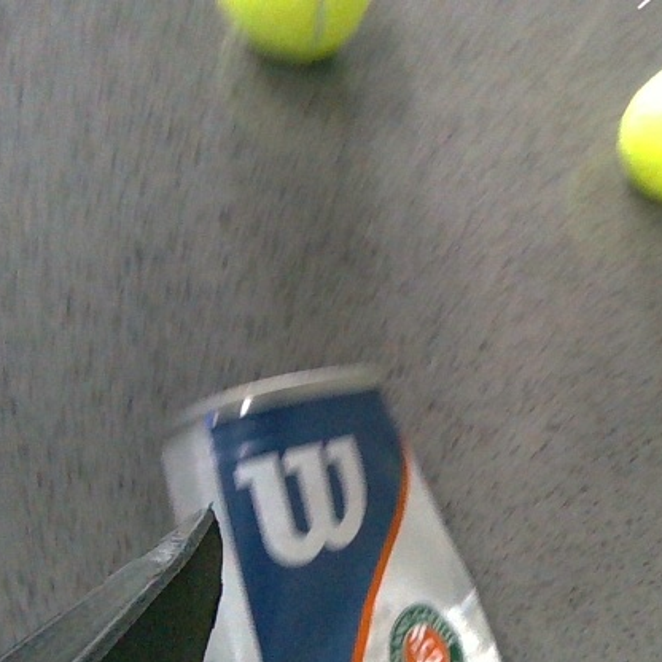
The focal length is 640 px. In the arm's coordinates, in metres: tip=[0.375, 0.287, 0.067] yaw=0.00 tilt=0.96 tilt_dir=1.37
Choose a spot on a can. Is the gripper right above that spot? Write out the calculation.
Can: at (354, 651)
Spot straight below the gripper: (363, 589)
Error right in the image: about -0.002 m
Error up in the image: about -0.017 m
Image right, in the arm's axes = (cos(yaw), sin(yaw)) = (cos(0.00), sin(0.00)) = (1.000, 0.000)
Image up, in the arm's axes = (-sin(yaw), cos(yaw)) = (0.000, 1.000)
Move = error right * image right + error up * image up = -0.002 * (1.000, 0.000) + (-0.017) * (0.000, 1.000) = (-0.002, -0.017) m
Target = tip + move = (0.375, 0.287) + (-0.002, -0.017) = (0.373, 0.270) m
Distance to move = sqrt((-0.002)^2 + (-0.017)^2) = 0.017 m
Lined up (within 0.02 m)? 0.017 < 0.02, so yes
